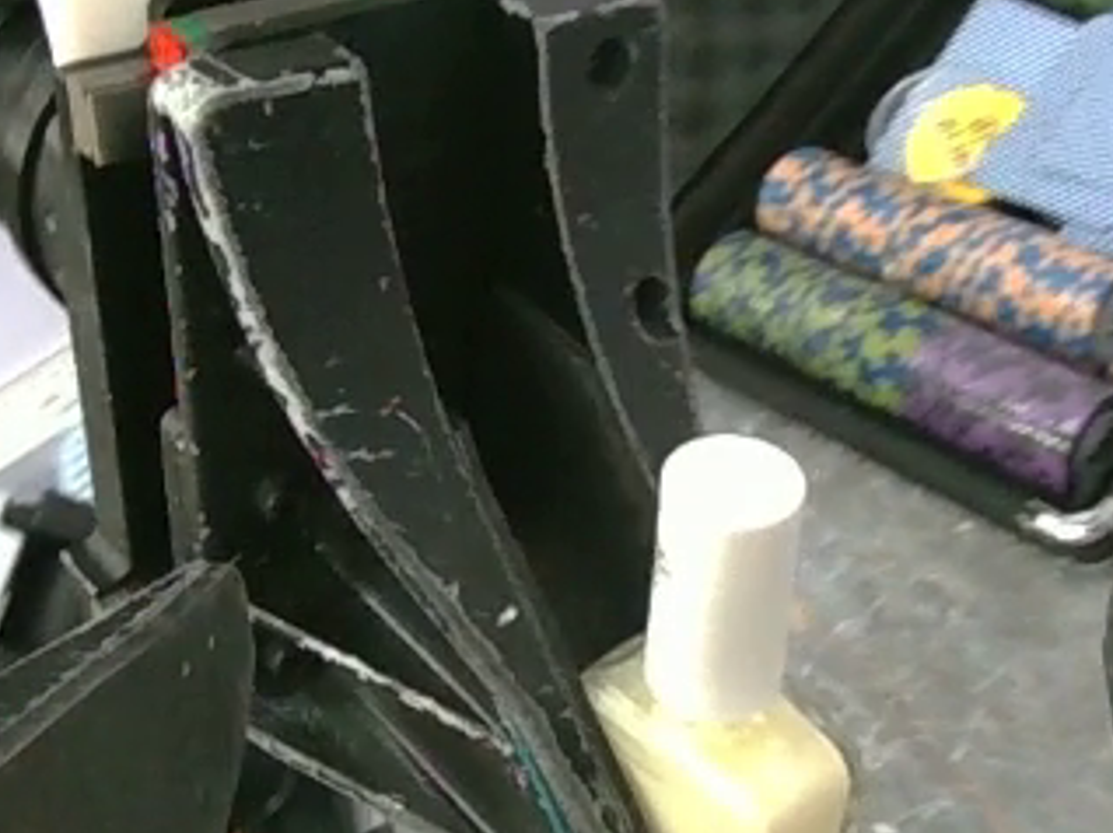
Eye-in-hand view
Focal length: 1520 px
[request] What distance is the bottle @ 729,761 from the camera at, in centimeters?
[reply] around 17.4 centimeters
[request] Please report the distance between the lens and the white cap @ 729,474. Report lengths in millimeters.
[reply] around 162 millimeters
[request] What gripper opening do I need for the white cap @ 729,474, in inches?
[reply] around 0.6 inches
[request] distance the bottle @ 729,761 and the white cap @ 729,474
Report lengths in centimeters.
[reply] around 3.6 centimeters
